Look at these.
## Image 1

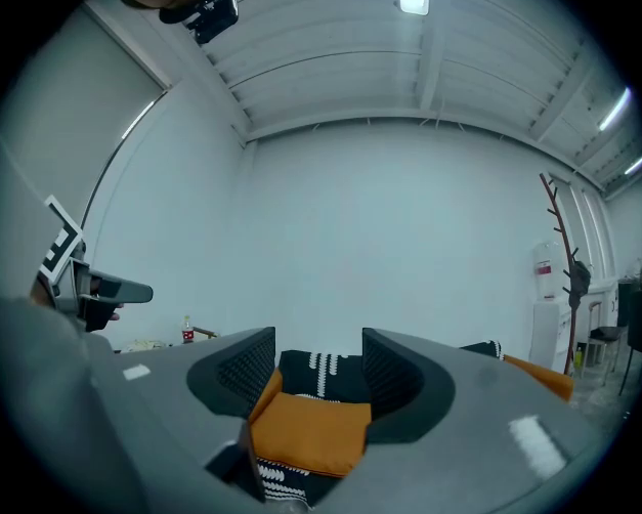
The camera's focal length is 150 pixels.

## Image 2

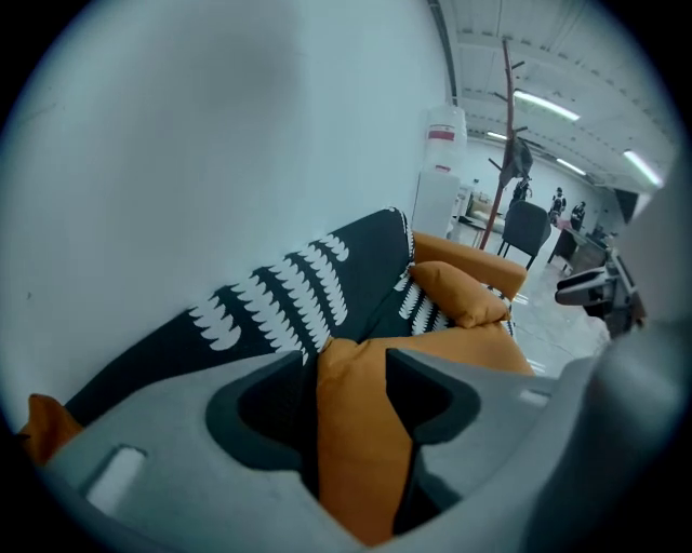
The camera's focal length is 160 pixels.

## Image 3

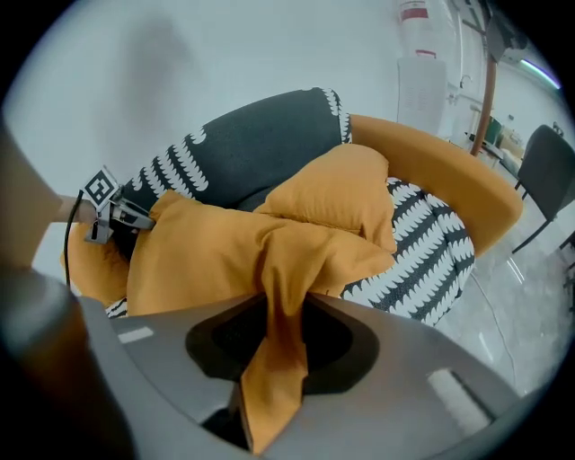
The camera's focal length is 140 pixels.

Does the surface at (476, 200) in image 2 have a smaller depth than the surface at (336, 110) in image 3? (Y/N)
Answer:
N
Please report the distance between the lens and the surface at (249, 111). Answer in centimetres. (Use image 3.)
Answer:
32.5 centimeters
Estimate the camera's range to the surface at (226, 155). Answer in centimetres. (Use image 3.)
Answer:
35.3 centimeters
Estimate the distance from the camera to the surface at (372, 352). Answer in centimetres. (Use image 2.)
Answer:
28.0 centimeters
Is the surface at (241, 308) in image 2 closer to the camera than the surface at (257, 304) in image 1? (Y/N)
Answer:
Y
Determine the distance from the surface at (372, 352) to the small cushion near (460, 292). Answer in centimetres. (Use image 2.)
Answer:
31.6 centimeters
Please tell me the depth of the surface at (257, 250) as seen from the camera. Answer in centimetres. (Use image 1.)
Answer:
121.9 centimeters
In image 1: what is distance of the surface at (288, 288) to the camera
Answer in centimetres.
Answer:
109.3 centimeters
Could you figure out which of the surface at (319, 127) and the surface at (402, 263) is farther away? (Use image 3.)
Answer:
the surface at (319, 127)
